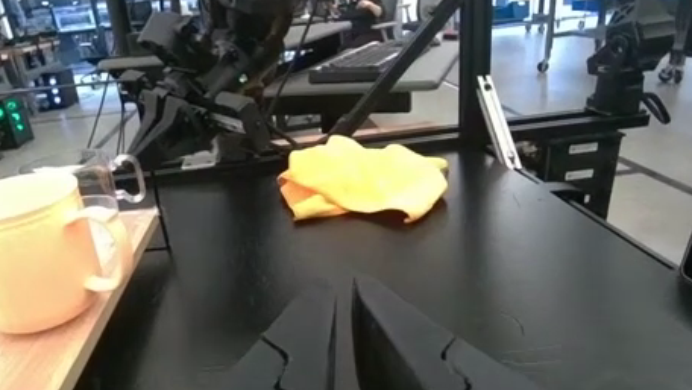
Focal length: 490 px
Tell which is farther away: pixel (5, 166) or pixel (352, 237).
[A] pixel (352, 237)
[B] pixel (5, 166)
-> B
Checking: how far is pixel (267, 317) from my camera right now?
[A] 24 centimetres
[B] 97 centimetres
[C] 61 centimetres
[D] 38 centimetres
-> D
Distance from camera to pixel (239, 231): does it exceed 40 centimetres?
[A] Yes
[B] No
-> A
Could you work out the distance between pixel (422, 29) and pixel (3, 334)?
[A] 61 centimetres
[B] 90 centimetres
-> A
